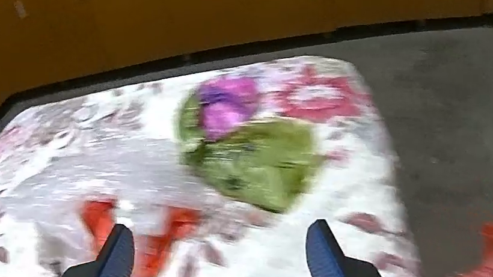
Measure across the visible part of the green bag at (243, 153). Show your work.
True span: about 13.2 cm
Edge pixels: (178, 134), (314, 174)
Span in pixels = sqrt((314 - 178)^2 + (174 - 134)^2) = 142 px
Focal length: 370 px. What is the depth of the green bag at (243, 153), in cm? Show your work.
Distance from the camera = focal length * true span / span in pixels = 370 * 13.2 / 142 = 34.4 cm
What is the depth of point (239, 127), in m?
0.34
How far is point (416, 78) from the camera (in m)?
1.29
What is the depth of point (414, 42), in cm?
151.8
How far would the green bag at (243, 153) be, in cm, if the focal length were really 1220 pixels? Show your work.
Distance from the camera = focal length * true span / span in pixels = 1220 * 13.2 / 142 = 113.4 cm
